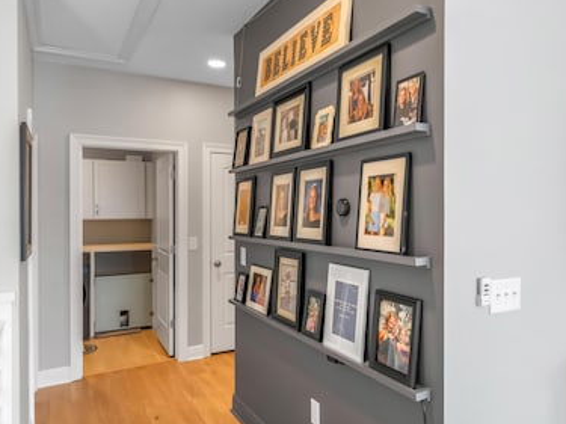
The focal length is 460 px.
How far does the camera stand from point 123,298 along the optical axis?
5.40 metres

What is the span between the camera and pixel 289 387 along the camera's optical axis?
7.98ft

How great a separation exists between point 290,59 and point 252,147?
62 cm

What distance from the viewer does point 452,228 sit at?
140 centimetres

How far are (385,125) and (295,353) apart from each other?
1303 millimetres

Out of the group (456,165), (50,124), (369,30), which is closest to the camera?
(456,165)

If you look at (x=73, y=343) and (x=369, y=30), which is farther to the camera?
(x=73, y=343)

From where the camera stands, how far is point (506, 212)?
1.52 m

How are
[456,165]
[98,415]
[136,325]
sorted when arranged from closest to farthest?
1. [456,165]
2. [98,415]
3. [136,325]

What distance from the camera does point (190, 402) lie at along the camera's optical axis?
3.40 metres

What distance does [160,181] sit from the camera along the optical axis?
188 inches

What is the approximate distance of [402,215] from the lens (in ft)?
5.03

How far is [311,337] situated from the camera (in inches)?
80.8

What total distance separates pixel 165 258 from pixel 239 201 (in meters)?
1.95

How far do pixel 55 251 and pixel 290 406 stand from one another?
8.22 ft

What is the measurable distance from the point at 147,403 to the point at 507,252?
2861 millimetres

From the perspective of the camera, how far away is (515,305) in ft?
5.02

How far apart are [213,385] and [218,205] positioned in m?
1.61

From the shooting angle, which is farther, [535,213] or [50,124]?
[50,124]

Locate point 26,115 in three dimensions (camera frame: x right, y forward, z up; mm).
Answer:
(-1419, 2797, 541)

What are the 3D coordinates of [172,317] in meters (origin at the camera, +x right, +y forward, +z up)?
(-1.00, 4.41, -0.98)

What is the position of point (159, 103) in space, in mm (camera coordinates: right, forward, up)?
(-1066, 4245, 956)
